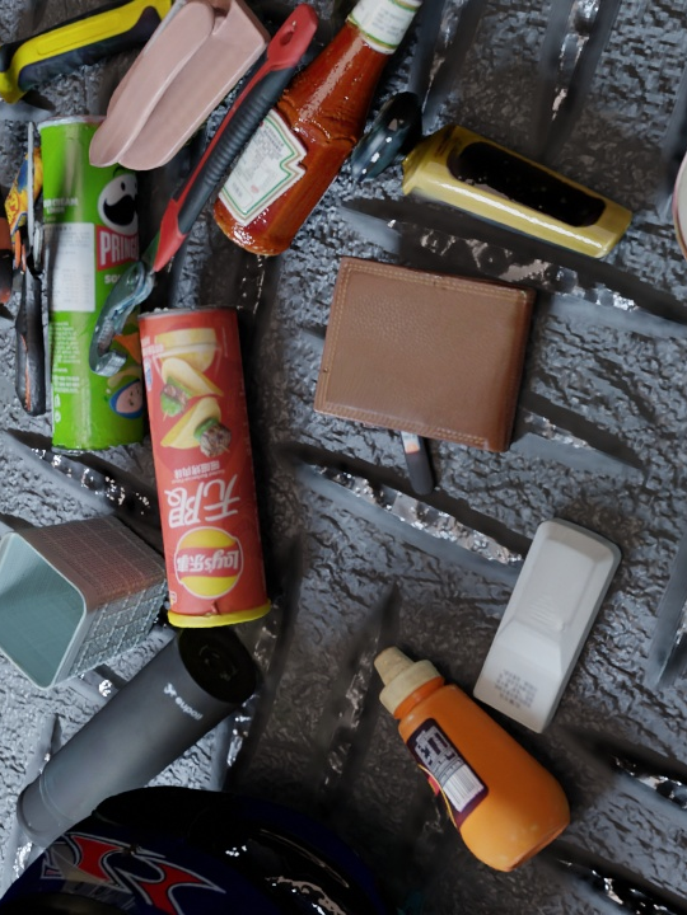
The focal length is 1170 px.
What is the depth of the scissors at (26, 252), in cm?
82.6
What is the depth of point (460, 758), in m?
0.687
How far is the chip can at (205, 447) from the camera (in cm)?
80.2
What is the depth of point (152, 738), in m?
0.851
